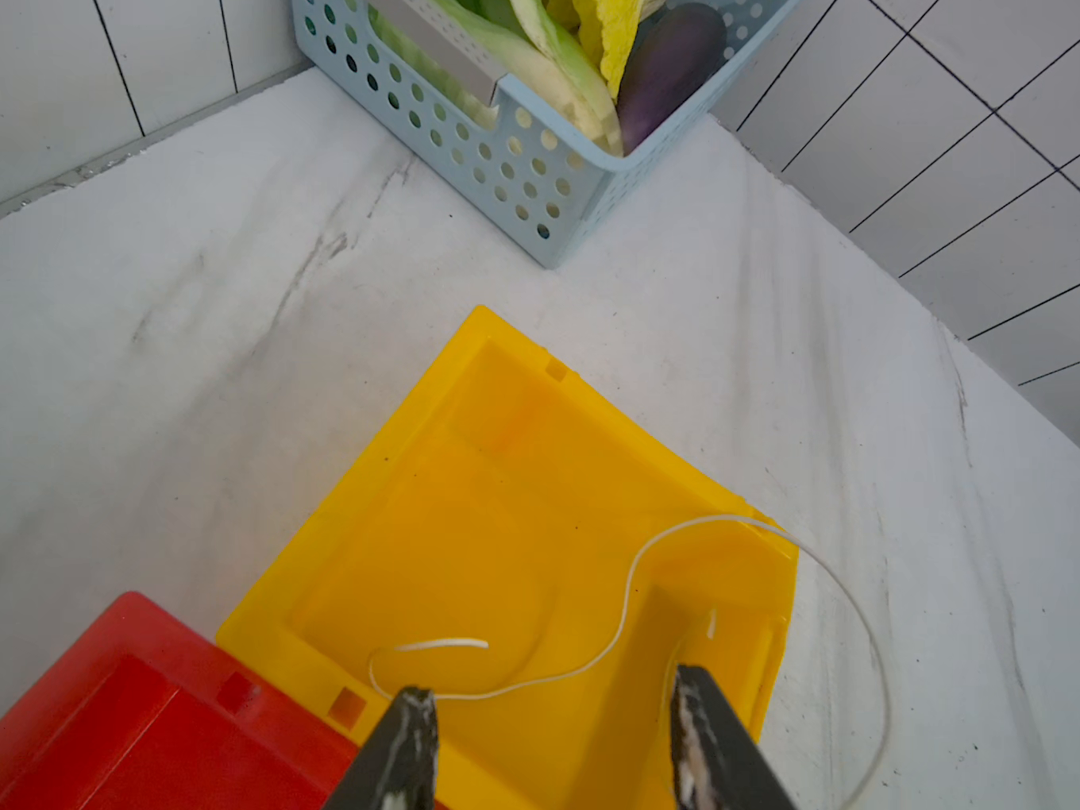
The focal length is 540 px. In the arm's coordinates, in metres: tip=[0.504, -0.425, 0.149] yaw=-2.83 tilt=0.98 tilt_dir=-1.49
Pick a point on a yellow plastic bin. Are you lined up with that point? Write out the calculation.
Yellow plastic bin: at (460, 449)
Where the gripper would land if lowered vertically: (416, 698)
Gap right in the picture: about 0.011 m
Gap up in the picture: about 0.091 m
Picture right, in the arm's axes = (cos(yaw), sin(yaw)) = (cos(-2.83), sin(-2.83)) = (-0.952, -0.307)
Picture up, in the arm's axes = (-sin(yaw), cos(yaw)) = (0.307, -0.952)
Move = gap right * picture right + gap up * picture up = 0.011 * (-0.952, -0.307) + 0.091 * (0.307, -0.952) = (0.017, -0.090) m
New position = tip + move = (0.504, -0.425) + (0.017, -0.090) = (0.521, -0.515) m
Distance to move = sqrt(0.017^2 + (-0.090)^2) = 0.092 m
Lined up (within 0.02 m)? 0.092 >= 0.02, so no
